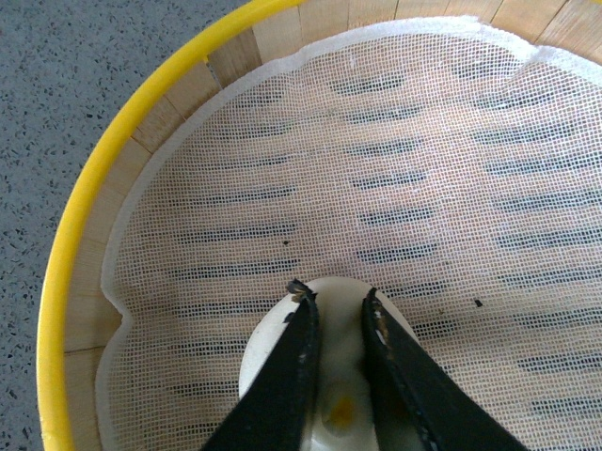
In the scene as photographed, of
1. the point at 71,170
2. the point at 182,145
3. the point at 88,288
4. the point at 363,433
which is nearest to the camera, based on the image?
the point at 363,433

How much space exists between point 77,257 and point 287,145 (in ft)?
0.264

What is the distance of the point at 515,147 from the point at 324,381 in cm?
11.3

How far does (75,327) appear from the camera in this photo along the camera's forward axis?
0.106 meters

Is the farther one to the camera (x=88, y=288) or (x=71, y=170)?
(x=71, y=170)

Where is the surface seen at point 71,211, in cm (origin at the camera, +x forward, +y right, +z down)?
(10.8, -6.7, -0.6)

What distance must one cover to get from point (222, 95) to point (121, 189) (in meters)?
0.049

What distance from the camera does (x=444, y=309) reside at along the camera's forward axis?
130mm

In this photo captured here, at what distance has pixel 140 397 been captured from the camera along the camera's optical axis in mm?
119

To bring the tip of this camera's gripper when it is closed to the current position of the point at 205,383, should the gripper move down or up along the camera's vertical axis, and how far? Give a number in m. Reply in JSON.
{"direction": "down", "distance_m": 0.031}

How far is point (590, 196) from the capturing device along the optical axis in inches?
5.19

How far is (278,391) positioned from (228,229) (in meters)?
0.083

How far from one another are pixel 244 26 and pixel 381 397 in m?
0.114

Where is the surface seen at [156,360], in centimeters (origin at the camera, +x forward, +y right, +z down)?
(12.6, -4.9, 4.4)

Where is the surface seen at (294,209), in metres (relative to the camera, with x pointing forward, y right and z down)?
(0.141, -0.002, -0.008)

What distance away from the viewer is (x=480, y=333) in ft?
0.417

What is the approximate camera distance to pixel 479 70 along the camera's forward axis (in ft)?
0.451

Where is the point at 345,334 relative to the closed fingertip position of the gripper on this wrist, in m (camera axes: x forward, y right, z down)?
(-0.015, 0.001, 0.003)

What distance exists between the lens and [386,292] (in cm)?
13.3

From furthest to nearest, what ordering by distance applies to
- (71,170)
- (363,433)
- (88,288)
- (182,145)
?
(71,170)
(182,145)
(88,288)
(363,433)

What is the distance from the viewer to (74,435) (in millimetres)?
98

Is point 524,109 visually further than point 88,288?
Yes

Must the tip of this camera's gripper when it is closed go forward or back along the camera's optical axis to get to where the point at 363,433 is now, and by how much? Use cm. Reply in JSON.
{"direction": "back", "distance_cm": 2.3}

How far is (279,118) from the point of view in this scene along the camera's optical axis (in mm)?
143

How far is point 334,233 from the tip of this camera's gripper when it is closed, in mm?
42

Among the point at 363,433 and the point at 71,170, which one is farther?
the point at 71,170

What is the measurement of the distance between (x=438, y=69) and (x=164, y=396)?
0.497 feet
